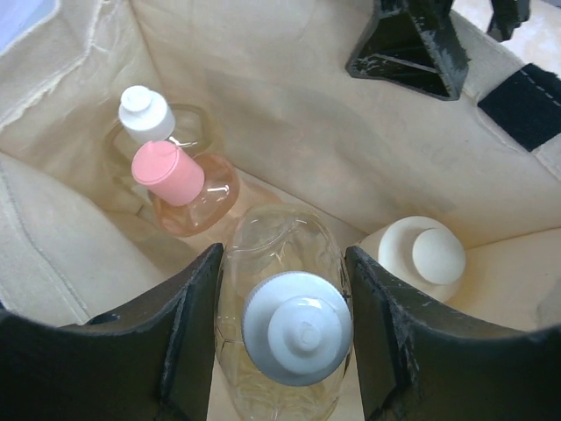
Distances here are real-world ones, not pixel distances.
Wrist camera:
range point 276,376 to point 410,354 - 1.7 inches.
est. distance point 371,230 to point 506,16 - 9.9 inches.
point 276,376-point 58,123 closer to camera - Point 276,376.
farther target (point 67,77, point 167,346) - Point 67,77.
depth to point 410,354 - 2.7 inches.
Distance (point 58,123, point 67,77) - 1.1 inches.
